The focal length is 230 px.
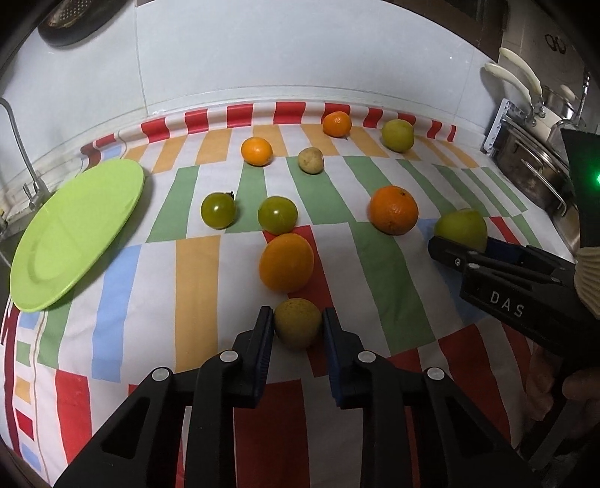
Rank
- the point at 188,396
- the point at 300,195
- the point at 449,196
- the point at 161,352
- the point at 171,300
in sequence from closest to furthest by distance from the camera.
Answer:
1. the point at 188,396
2. the point at 161,352
3. the point at 171,300
4. the point at 300,195
5. the point at 449,196

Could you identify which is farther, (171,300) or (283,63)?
(283,63)

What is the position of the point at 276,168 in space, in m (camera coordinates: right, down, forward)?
(-0.022, -0.092, 0.232)

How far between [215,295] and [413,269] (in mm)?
144

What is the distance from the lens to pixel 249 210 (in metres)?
0.19

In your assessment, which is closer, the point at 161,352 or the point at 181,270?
the point at 161,352

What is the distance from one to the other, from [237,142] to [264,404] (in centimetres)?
28.8

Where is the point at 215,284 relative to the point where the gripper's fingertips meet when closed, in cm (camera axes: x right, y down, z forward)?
(-5.4, -1.6, 1.3)

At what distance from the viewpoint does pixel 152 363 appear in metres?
0.11

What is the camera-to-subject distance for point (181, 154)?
0.825 ft

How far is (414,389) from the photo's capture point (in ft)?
0.20

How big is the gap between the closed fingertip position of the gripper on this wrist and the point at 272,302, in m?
0.02

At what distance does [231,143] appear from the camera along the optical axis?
0.881 feet

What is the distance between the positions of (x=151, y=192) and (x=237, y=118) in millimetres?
178

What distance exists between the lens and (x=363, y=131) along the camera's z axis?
0.32m

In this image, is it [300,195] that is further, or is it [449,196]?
[449,196]

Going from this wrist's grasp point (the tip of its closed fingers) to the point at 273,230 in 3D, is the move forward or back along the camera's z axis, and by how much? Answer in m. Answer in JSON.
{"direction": "forward", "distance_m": 0.034}

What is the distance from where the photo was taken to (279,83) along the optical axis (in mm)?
279

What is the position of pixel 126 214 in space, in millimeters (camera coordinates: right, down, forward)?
(-144, -34, 154)

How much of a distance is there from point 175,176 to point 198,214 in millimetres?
82

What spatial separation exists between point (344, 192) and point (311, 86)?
0.723 ft

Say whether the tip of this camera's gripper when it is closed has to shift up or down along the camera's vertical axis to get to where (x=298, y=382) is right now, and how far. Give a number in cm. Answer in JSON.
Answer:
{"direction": "down", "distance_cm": 3.3}

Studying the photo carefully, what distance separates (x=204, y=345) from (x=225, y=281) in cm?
4.5

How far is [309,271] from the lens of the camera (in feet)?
0.44

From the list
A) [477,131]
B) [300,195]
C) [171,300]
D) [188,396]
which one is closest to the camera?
[188,396]

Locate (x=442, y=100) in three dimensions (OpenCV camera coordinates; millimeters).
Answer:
(292, -312, 315)

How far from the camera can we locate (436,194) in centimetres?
23.1
